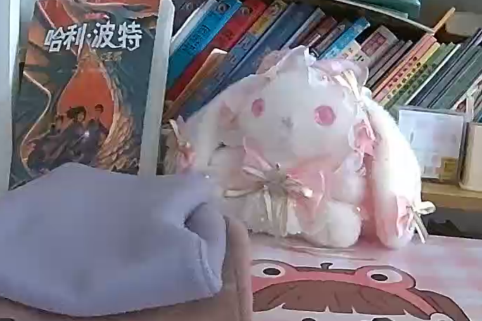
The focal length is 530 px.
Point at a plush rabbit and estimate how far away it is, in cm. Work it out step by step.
Location: (307, 152)
Endpoints: (242, 79), (357, 241)
Apparent size = √((357 - 242)² + (241 - 79)²) = 199 px
Real size ≈ 18.2 cm
Distance = focal length · real size / apparent size = 530 · 18.2 / 199 = 48.5 cm
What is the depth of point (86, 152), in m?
0.526
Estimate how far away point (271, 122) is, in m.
0.460
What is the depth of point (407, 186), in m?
0.442
